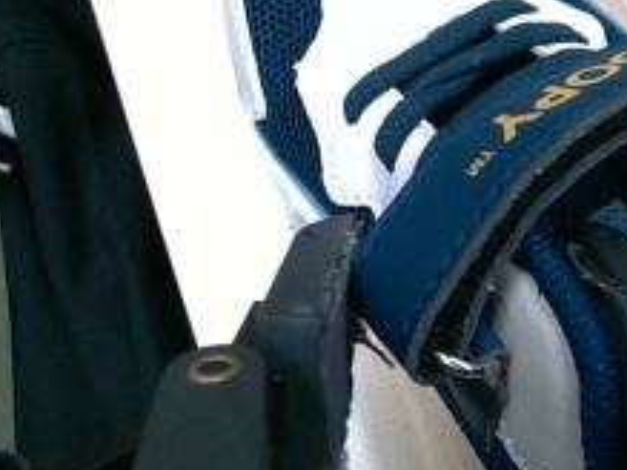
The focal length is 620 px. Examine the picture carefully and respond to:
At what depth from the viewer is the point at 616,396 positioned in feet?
0.221

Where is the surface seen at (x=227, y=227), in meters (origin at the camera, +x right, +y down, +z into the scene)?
(-0.023, -0.002, 0.179)

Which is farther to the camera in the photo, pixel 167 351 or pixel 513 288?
pixel 167 351

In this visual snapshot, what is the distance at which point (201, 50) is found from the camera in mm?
194

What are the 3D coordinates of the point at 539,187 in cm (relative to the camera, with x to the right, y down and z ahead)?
(3.0, -0.6, 8.0)

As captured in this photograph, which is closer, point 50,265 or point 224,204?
point 224,204

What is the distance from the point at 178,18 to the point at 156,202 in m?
0.058

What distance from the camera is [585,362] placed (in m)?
0.069

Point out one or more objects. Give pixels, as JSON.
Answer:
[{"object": "sneaker", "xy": [485, 113]}]

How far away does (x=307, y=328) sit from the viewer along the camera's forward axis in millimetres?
71

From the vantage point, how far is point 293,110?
0.138 metres

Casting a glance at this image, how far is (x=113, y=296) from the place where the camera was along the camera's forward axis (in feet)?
0.869

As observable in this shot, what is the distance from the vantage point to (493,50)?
0.391ft

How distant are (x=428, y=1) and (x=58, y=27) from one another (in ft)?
0.636

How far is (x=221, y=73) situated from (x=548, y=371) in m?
0.142

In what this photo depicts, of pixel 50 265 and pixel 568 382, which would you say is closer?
pixel 568 382

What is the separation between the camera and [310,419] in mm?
74

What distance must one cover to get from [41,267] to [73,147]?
0.052 meters
